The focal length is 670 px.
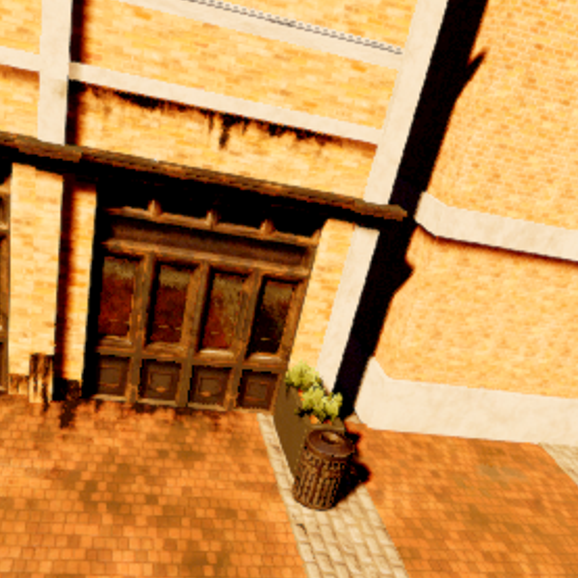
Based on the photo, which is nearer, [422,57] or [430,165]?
[422,57]

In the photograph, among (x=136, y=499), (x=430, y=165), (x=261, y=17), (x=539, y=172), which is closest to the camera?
(x=136, y=499)

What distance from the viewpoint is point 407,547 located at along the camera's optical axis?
7791mm

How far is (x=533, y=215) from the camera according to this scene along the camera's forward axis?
9822mm

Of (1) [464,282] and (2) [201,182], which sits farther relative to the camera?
(1) [464,282]

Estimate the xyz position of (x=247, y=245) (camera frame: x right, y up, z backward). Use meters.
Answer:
(-0.57, 0.49, -9.27)

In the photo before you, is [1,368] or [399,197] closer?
[1,368]

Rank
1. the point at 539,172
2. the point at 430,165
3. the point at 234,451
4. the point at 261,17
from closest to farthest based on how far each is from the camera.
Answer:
the point at 261,17 < the point at 234,451 < the point at 539,172 < the point at 430,165

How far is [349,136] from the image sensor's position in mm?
8768

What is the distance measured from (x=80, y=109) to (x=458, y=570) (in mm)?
6945

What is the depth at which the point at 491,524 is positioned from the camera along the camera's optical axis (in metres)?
8.66

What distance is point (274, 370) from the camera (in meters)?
9.94

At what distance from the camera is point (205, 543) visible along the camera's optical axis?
7.05 meters

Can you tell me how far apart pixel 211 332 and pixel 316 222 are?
2132mm

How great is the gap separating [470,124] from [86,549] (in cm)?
706

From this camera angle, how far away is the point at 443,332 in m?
10.2

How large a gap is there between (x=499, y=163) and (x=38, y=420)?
22.9 ft

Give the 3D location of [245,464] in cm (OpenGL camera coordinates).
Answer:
(-59, -241, -873)

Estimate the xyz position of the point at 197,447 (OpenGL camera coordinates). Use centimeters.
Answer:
(-126, -221, -884)

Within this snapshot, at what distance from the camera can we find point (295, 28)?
27.2 ft

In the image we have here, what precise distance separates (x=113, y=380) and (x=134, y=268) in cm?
169

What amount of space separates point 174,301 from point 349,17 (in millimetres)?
4032

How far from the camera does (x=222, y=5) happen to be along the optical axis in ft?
26.4
